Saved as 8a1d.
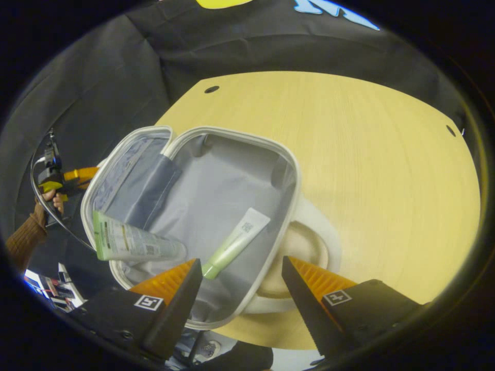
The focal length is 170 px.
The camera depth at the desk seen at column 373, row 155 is 24.8 cm.
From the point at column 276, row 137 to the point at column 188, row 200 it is 20.1 cm.
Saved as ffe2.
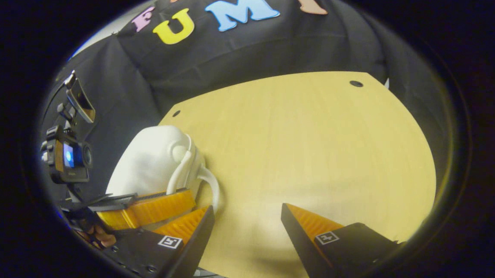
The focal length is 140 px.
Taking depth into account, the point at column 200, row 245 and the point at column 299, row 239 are 7.9 cm apart.
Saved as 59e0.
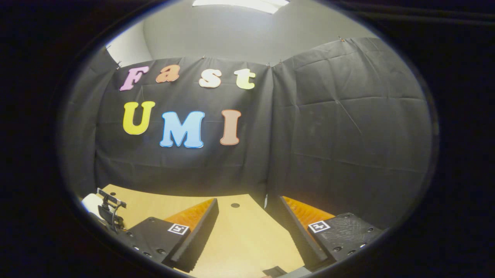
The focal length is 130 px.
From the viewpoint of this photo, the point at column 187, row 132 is 77.9 cm away.
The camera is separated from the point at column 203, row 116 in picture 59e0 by 80.4 cm.
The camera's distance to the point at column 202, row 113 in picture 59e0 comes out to 80.0 cm.
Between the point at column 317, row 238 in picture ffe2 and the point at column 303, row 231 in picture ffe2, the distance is 2.0 cm.
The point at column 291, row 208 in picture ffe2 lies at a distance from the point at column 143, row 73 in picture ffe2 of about 108.7 cm.
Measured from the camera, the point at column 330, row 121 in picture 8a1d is 30.2 cm away.
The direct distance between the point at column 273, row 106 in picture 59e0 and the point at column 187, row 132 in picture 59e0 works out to 67.5 cm.
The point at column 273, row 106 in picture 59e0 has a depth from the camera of 92.2 cm.
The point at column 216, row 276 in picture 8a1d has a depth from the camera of 20.5 cm.
